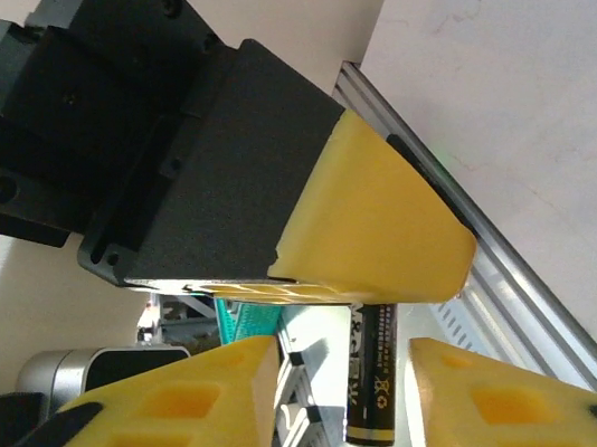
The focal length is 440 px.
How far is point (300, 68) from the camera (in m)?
0.724
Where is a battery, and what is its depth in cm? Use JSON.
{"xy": [369, 421], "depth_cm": 8.6}
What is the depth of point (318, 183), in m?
0.082
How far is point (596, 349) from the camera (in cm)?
33.7
